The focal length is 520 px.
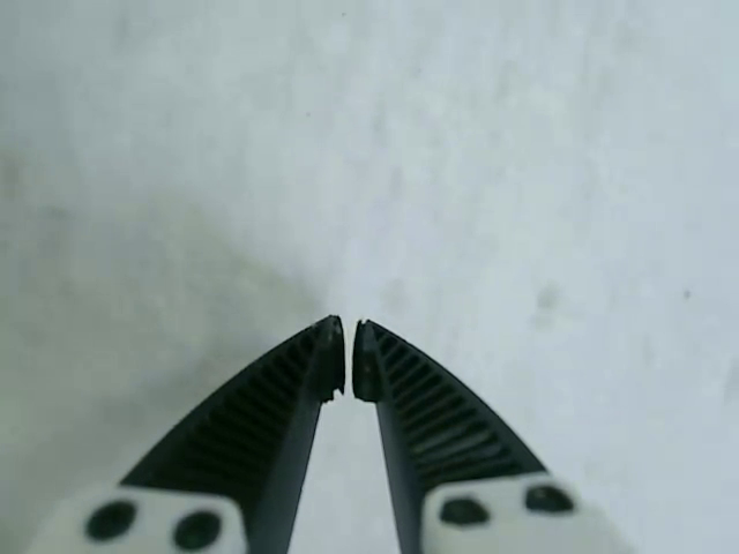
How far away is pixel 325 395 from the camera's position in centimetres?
12.1

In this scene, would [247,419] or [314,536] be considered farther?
[314,536]

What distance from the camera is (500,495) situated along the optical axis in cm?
7.7

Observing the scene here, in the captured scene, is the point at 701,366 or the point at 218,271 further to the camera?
the point at 701,366

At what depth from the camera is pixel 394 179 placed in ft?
0.57

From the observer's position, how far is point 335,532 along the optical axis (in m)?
0.16

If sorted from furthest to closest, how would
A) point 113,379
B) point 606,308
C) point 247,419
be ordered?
point 606,308, point 113,379, point 247,419

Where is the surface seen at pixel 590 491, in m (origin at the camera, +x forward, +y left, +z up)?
(0.197, -0.085, -0.083)

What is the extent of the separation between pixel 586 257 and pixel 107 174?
6.50 inches

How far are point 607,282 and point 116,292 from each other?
17.3cm

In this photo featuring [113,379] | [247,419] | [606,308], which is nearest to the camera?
[247,419]

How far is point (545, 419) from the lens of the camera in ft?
0.63

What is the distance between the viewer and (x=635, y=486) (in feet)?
0.67

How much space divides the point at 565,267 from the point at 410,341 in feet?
0.23

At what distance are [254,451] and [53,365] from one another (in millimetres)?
77

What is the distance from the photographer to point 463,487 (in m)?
0.08

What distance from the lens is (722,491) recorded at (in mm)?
222

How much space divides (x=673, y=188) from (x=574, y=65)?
0.07m

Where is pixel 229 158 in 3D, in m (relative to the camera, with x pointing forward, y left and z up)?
(0.153, 0.039, 0.032)

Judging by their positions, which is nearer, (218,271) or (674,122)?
(218,271)

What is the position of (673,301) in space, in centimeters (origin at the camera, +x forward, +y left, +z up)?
(21.5, -12.7, -1.3)

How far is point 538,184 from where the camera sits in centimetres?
19.1

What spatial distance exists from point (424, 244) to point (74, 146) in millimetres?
107
